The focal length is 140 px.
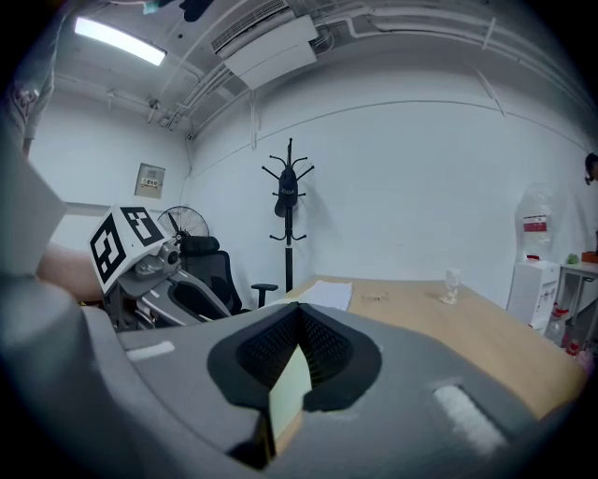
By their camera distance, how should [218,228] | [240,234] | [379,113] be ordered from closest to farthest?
[379,113]
[240,234]
[218,228]

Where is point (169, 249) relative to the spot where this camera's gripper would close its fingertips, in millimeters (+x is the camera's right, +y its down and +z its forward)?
(-147, -37, 27)

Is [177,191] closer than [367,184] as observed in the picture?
No

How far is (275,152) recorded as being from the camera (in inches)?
48.57

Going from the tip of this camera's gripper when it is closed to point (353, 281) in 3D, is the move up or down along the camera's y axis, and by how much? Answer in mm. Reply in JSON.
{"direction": "down", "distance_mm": 244}

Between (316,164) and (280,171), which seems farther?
(280,171)

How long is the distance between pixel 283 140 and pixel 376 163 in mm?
861

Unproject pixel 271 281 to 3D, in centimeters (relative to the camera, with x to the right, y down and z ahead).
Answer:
(-25.1, 41.7, 124.7)

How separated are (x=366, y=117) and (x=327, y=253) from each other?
1.12m

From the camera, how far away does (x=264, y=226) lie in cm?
127.6

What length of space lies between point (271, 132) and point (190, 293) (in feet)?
5.25

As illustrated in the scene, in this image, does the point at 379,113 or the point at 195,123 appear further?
the point at 195,123

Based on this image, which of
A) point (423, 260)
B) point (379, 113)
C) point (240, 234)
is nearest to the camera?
point (423, 260)

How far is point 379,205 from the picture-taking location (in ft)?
2.80

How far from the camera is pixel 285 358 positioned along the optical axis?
0.257 feet

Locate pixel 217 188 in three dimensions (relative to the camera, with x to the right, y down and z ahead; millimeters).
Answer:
(-1062, -615, 1642)

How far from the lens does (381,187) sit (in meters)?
0.84

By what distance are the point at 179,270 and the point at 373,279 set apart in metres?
1.01

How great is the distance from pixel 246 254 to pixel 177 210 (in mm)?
1116

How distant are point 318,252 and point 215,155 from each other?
1.97 m

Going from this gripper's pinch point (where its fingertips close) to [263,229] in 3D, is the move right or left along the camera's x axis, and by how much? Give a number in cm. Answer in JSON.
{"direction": "left", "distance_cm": 31.5}

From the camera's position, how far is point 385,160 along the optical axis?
0.82 m

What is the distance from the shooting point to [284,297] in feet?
2.12

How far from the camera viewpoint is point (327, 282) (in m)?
0.87

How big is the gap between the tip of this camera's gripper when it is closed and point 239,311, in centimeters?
130.0

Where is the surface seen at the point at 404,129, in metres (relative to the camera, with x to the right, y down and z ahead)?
(0.765, -0.771, 0.736)

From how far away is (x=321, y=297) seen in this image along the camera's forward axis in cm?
61.3
